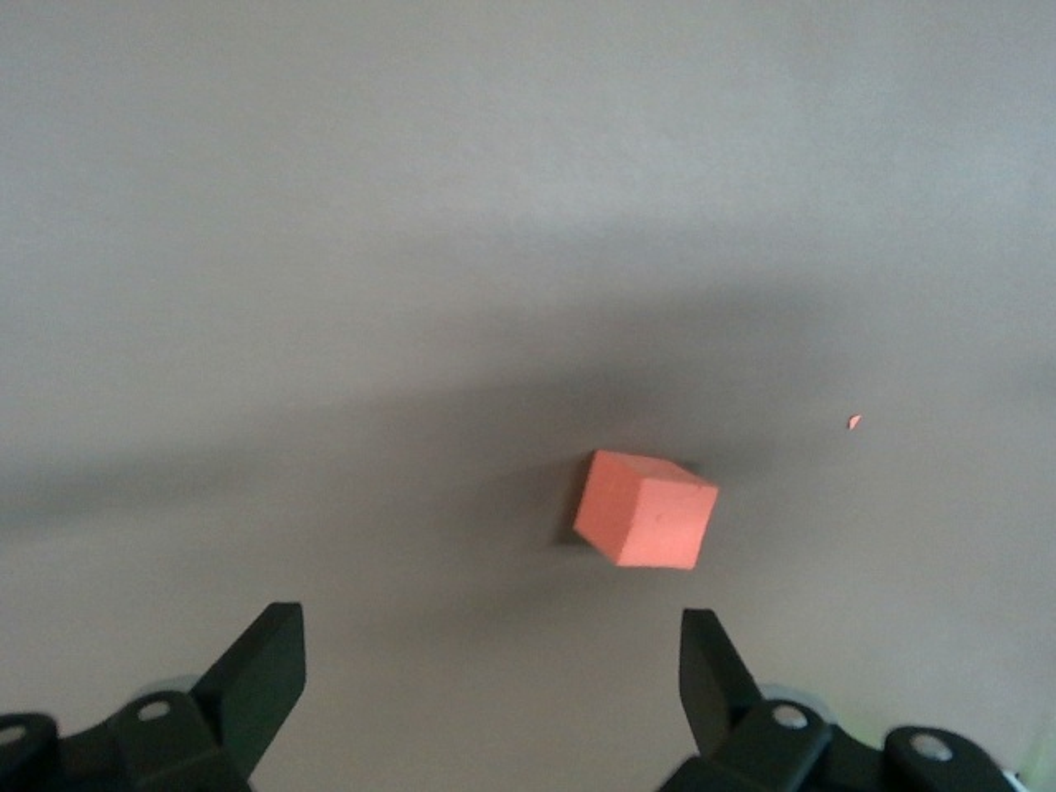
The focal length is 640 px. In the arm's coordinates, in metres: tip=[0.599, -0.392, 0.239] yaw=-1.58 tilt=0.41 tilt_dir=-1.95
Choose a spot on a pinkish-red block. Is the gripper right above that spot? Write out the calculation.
Pinkish-red block: at (647, 507)
Where the gripper would land: (364, 426)
Error right in the image ≈ 0.160 m
Error up in the image ≈ -0.058 m
Image right, in the arm's axes = (cos(yaw), sin(yaw)) = (cos(-1.58), sin(-1.58)) = (-0.009, -1.000)
Image up, in the arm's axes = (-sin(yaw), cos(yaw)) = (1.000, -0.009)
Move = error right × image right + error up × image up = 0.160 × (-0.009, -1.000) + (-0.058) × (1.000, -0.009) = (-0.059, -0.159) m
New position = tip + move = (0.599, -0.392) + (-0.059, -0.159) = (0.540, -0.551) m
Distance to move = √((-0.059)² + (-0.159)²) = 0.170 m
Lined up (within 0.02 m)? 0.170 ≥ 0.02, so no
